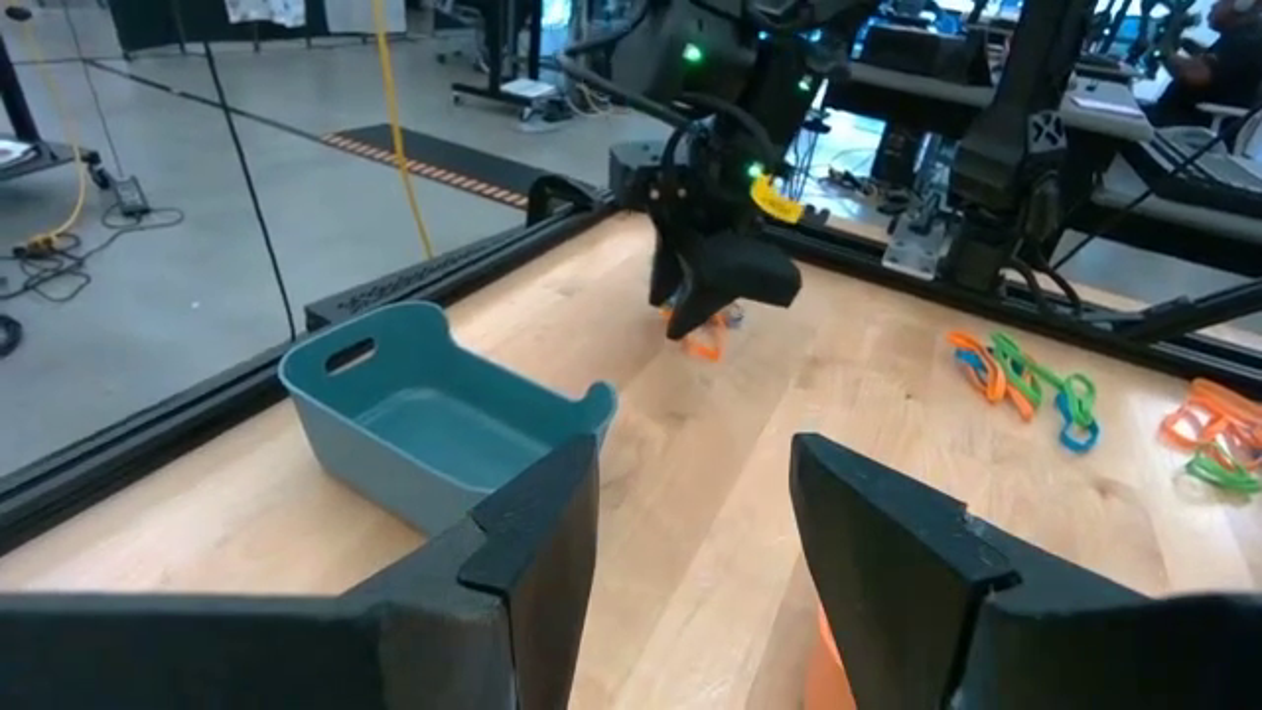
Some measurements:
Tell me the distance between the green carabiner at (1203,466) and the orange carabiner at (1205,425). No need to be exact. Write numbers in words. Seventy-six millimetres
